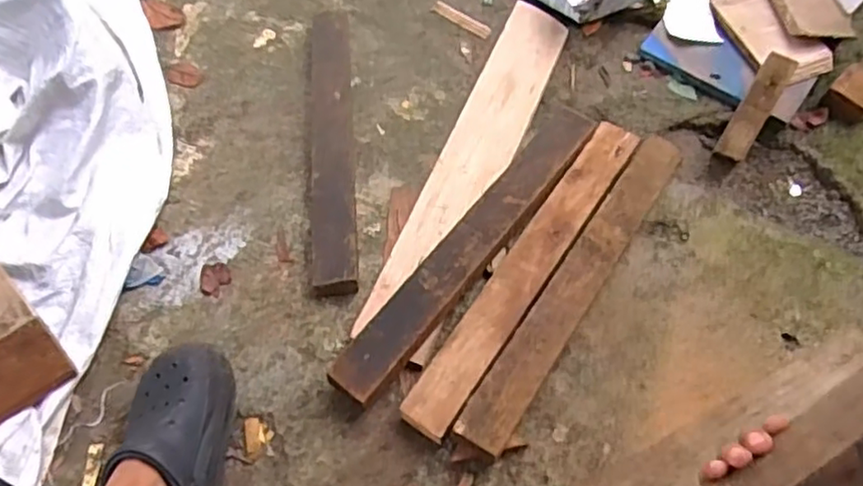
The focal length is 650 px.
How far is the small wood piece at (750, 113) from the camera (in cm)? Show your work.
Edges: (785, 56), (726, 157)
Actual size ~ 16.9 cm
Apparent size = sqrt((785 - 726)**2 + (157 - 56)**2) = 117 px
Distance = focal length * actual size / apparent size = 650 * 16.9 / 117 = 93.9 cm
